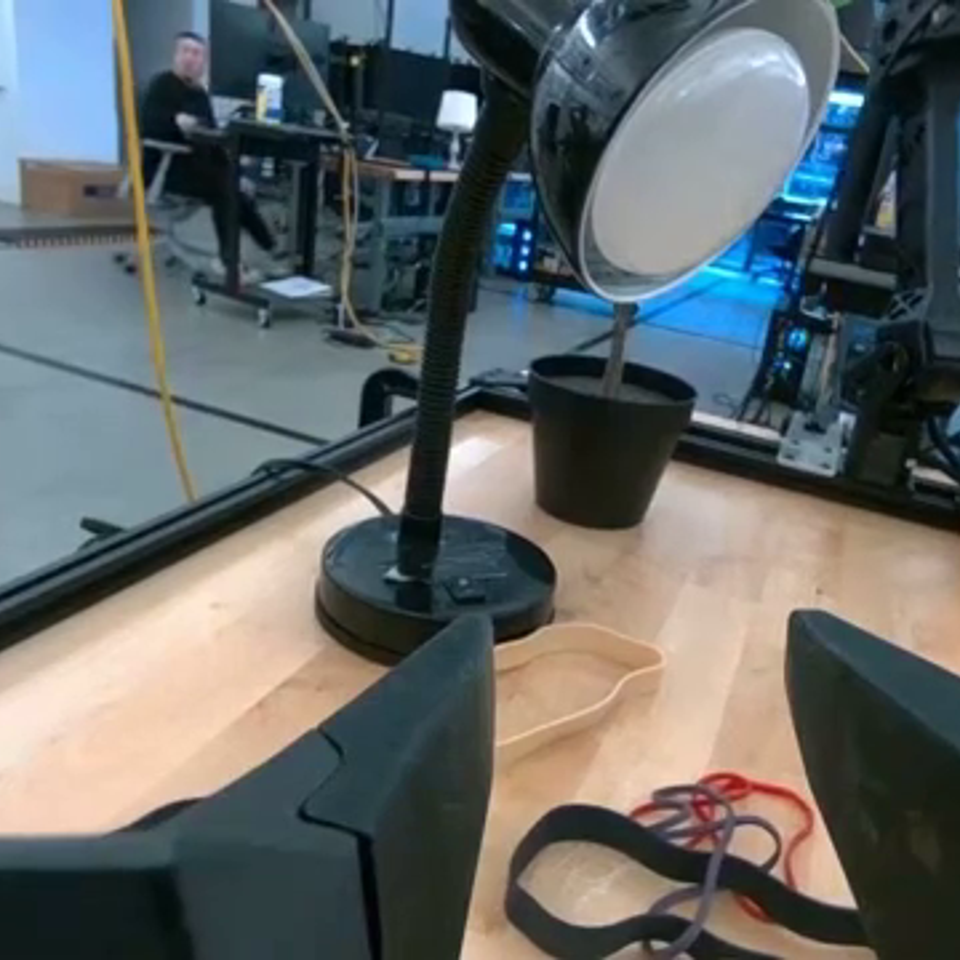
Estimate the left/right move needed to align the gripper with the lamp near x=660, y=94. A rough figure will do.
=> Right: 2 centimetres
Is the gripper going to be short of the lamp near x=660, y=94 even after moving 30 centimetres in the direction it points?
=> No
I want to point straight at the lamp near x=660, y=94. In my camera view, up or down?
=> Up
